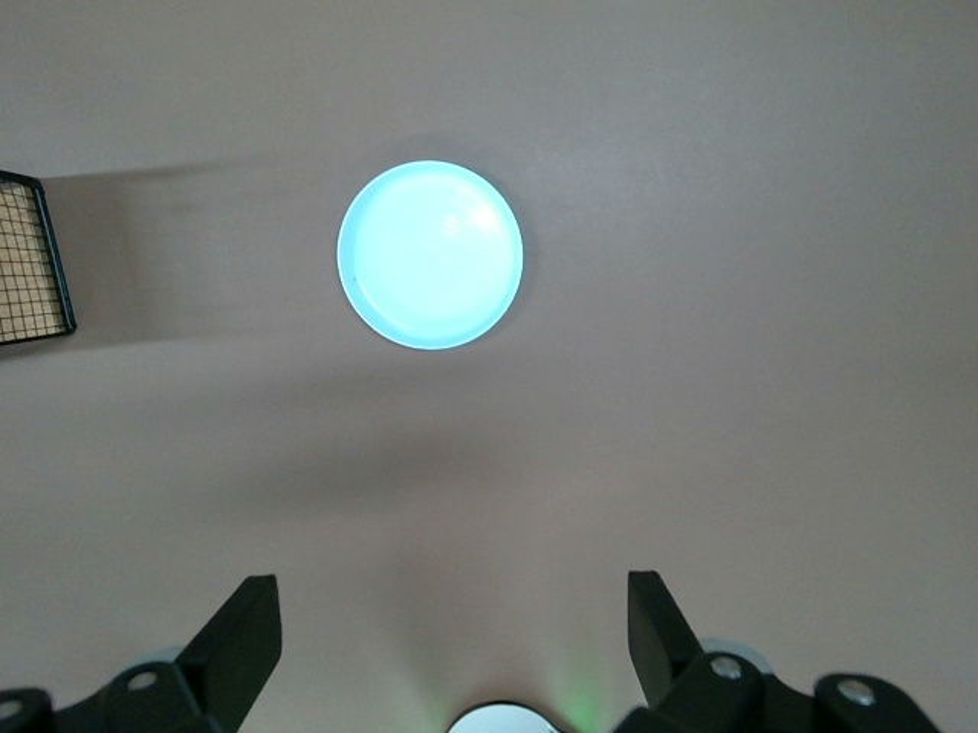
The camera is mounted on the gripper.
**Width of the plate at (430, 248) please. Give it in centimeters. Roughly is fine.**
Close to 19 centimeters.

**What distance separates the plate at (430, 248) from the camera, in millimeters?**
It's about 601 millimeters away.

